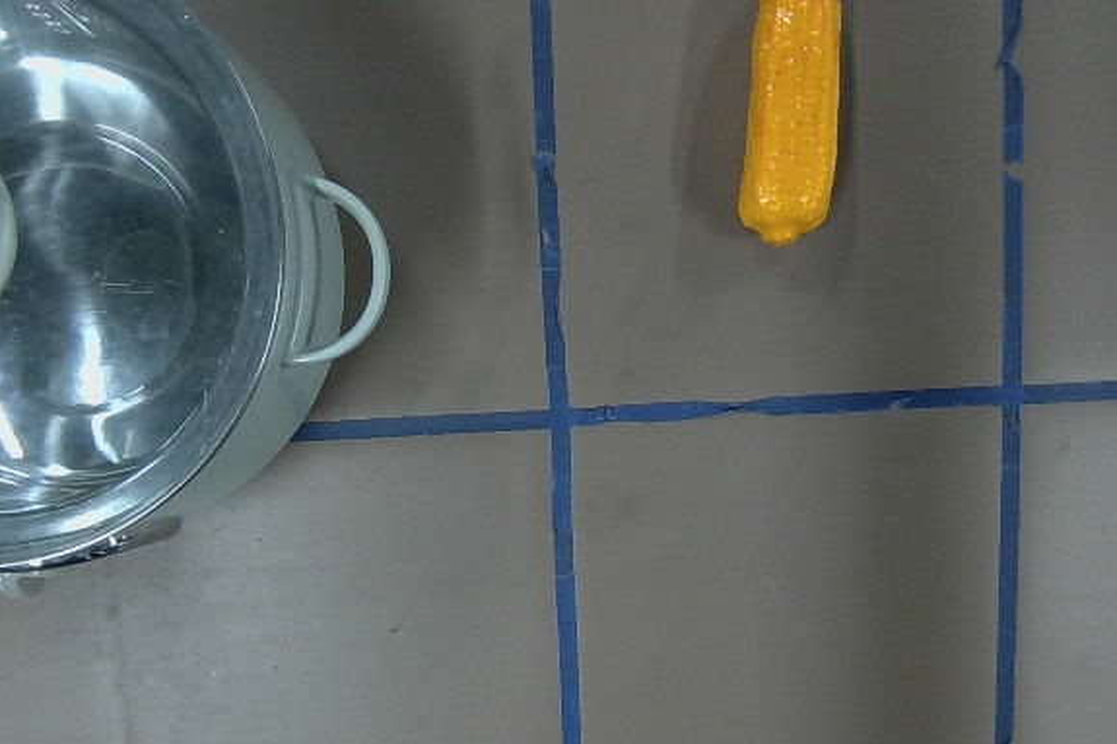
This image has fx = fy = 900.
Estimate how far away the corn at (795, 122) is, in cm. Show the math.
Actual size ~ 4.1 cm
Edges: (749, 118), (838, 126)
Apparent size = sqrt((838 - 749)**2 + (126 - 118)**2) = 89 px
Distance from the camera = focal length * actual size / apparent size = 900 * 4.1 / 89 = 41.5 cm
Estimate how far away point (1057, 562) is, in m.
0.475
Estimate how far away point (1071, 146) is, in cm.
45.1
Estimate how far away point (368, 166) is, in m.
0.451
